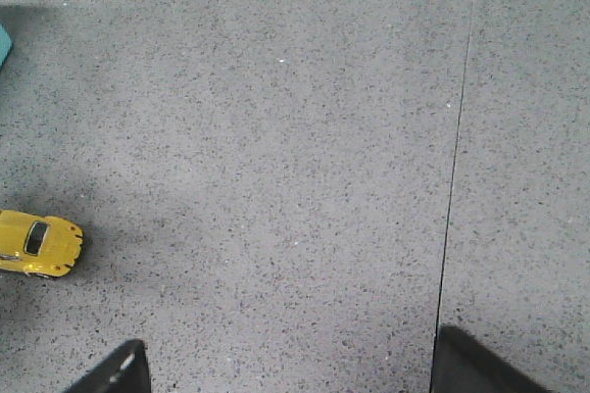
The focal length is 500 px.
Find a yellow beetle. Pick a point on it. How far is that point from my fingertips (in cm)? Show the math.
Where the fingertips would meet: at (299, 371), depth ≈ 11.7 cm
Yellow beetle: at (9, 240), depth ≈ 36.5 cm
Ahead = object depth - fingertip depth = 36.5 - 11.7 = 24.8 cm
Right of the fingertips ≈ -20.2 cm
Down from the fingertips ≈ -2.7 cm
Total distance = √(ahead² + right² + down²) = √(24.8² + (-20.2)² + (-2.7)²) = 32.1 cm
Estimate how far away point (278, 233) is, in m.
0.377
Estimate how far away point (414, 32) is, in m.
0.436
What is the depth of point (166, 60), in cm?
47.1
